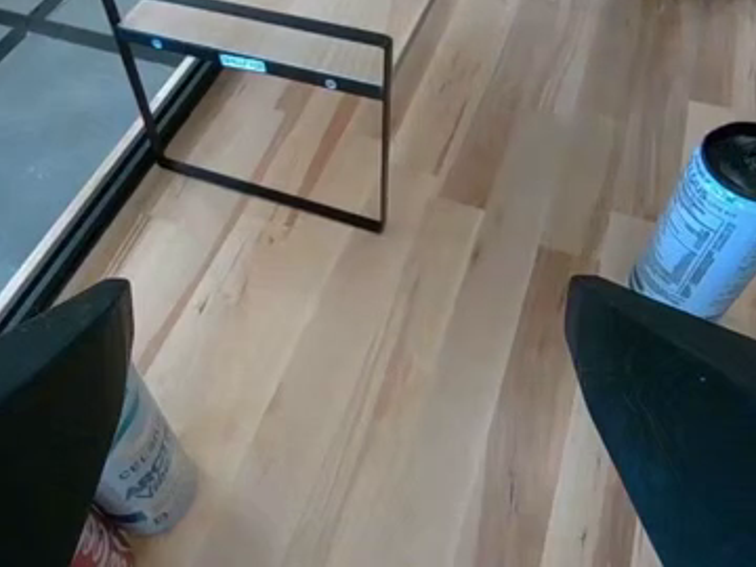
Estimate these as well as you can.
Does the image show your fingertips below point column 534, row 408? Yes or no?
No
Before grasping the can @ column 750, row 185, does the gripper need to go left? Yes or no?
No
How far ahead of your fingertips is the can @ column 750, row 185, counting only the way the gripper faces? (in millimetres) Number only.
213
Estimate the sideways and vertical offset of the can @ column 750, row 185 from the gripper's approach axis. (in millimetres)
212 to the right, 52 down
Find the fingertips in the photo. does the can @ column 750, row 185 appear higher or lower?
Higher
